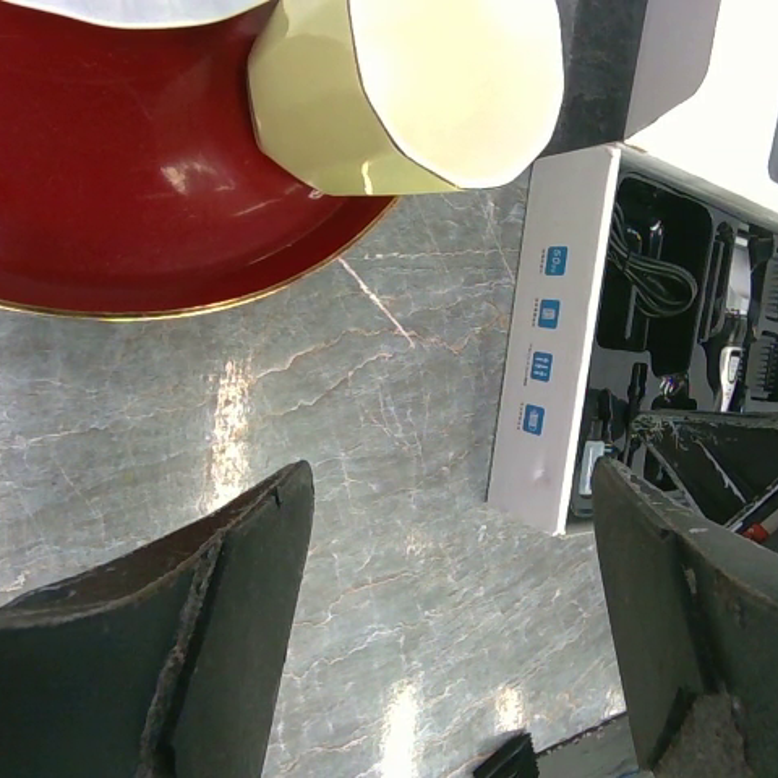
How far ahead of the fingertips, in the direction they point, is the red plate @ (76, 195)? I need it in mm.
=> The red plate @ (76, 195) is 121 mm ahead.
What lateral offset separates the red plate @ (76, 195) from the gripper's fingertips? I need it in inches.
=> Approximately 5.4 in left.
